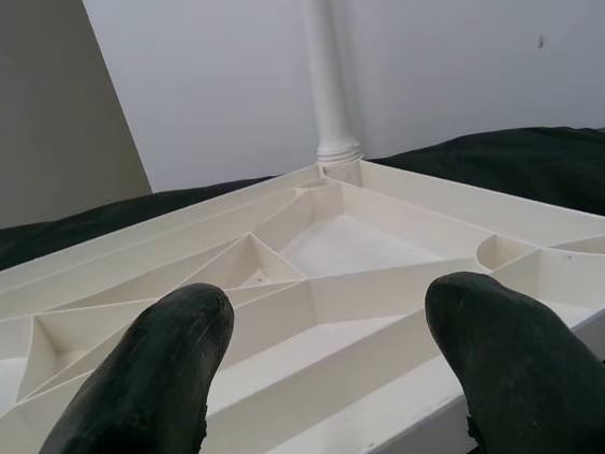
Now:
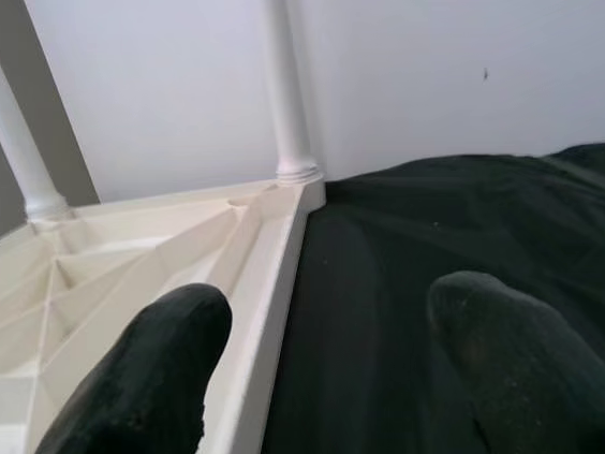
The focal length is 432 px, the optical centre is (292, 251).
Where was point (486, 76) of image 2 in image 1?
[541, 45]
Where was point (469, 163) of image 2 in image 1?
[521, 138]
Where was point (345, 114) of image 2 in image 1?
[388, 90]
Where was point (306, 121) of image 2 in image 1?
[347, 100]
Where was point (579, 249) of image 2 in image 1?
out of view
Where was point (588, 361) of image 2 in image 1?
on the gripper
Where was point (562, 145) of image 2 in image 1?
out of view
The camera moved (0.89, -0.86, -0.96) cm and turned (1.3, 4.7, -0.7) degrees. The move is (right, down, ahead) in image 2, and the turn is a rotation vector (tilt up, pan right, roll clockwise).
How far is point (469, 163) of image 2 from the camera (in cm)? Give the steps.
In image 1: (521, 138)
Lens distortion: small
With the camera's turn undone = (521, 138) rotated by (-1.3, -4.7, 0.7) degrees = (478, 155)
Parallax in x = 478 − 469 = 9 px, too small to triangulate
Estimated depth ≈ 54.3 cm
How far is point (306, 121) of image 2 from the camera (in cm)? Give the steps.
In image 1: (347, 100)
Lens distortion: small
With the camera's turn undone = (347, 100) rotated by (-1.3, -4.7, 0.7) degrees = (313, 112)
Parallax in y = 112 − 121 = -9 px, too small to triangulate
Estimated depth ≈ 54.6 cm
